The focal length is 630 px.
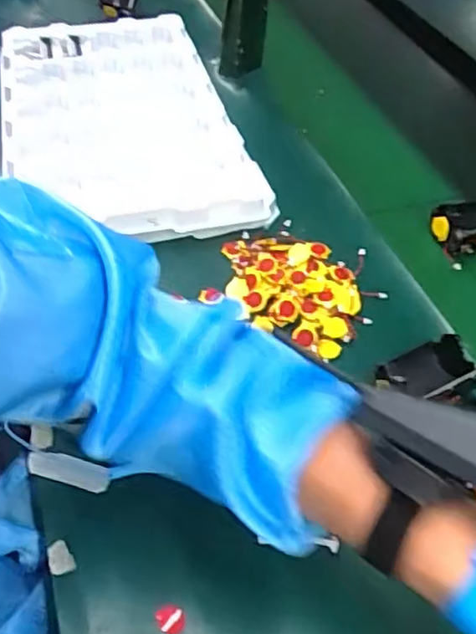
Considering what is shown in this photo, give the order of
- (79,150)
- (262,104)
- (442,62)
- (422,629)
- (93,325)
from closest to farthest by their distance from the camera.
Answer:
(93,325) < (422,629) < (79,150) < (262,104) < (442,62)

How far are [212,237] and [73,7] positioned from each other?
709mm

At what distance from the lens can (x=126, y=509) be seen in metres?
0.443

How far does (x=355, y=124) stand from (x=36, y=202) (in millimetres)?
578

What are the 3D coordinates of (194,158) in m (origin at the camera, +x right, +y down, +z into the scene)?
(-0.047, -0.171, 0.673)

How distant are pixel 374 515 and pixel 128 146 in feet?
1.734

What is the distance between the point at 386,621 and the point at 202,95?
0.605 metres

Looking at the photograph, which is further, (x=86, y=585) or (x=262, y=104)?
(x=262, y=104)

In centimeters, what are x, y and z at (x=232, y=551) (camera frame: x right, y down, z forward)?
(-0.4, 15.7, 42.8)

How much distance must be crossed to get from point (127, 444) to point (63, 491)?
5.09 inches

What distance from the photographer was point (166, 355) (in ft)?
1.110

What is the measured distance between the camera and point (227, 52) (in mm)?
833

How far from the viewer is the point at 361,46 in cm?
109.6

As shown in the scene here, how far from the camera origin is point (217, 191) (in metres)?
0.619

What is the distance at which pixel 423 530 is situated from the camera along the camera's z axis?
0.289 meters

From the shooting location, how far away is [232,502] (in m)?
0.317

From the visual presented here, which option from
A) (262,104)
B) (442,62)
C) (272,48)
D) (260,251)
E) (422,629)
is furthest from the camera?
(442,62)

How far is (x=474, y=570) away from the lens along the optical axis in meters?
0.278

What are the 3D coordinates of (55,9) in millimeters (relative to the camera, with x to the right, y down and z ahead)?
(-327, -552, 1106)

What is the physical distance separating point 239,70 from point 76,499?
61.9cm

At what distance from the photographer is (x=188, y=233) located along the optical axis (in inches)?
24.55

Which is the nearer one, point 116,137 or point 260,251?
point 260,251

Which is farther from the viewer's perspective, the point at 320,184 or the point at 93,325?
the point at 320,184
